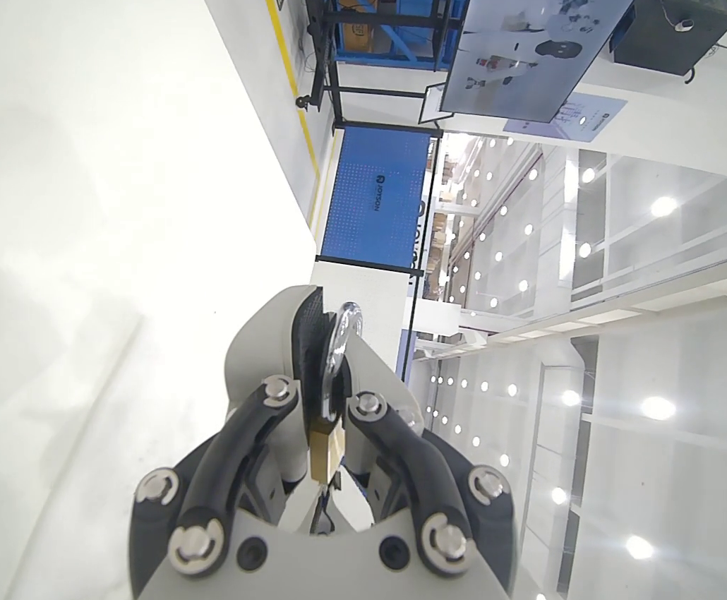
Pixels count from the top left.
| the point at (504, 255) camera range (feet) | 21 |
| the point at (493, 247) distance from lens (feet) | 22 |
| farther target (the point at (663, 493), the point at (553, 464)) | point at (553, 464) |
